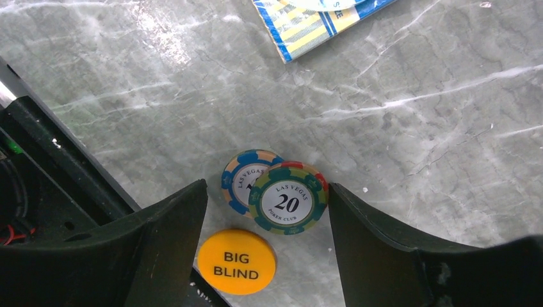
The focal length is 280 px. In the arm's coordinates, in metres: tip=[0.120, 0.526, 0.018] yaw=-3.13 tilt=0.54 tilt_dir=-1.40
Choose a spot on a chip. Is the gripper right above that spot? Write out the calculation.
Chip: pixel (251, 162)
Spot straight below the gripper: (265, 187)
Gap right in the image: about -0.007 m
Gap up in the image: about 0.014 m
Image right, in the arm's axes = (cos(yaw), sin(yaw)) = (cos(-3.13), sin(-3.13)) = (-1.000, -0.012)
Image up, in the arm's axes = (-sin(yaw), cos(yaw)) = (0.012, -1.000)
Move = gap right * image right + gap up * image up = -0.007 * (-1.000, -0.012) + 0.014 * (0.012, -1.000) = (0.007, -0.014) m
New position = tip + move = (0.120, 0.526) + (0.007, -0.014) = (0.127, 0.512) m
Distance to move = sqrt(0.007^2 + (-0.014)^2) = 0.016 m
Lined up (within 0.02 m)? 0.016 < 0.02, so yes
